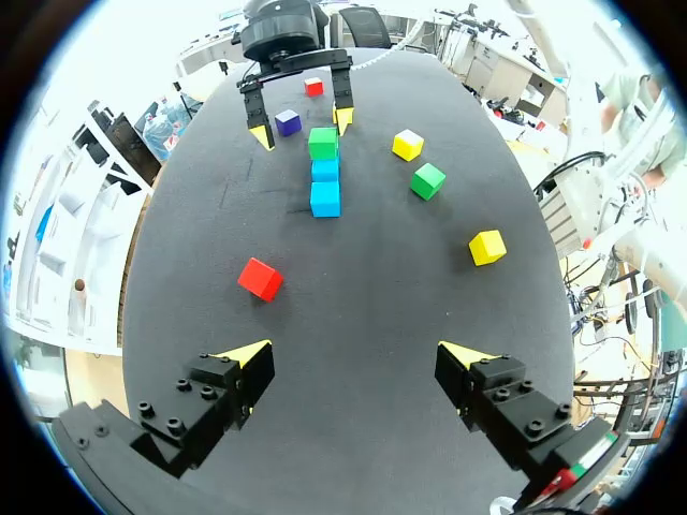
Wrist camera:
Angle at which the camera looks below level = 69°
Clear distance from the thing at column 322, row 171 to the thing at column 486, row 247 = 17.2 centimetres
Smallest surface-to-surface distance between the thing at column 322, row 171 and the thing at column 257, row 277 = 11.4 centimetres
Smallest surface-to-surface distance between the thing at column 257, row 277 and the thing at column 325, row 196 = 7.6 centimetres
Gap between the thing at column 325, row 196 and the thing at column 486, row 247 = 15.6 centimetres
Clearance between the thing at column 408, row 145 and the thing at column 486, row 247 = 13.8 centimetres
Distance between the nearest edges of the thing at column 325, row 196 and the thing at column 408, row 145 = 11.1 centimetres
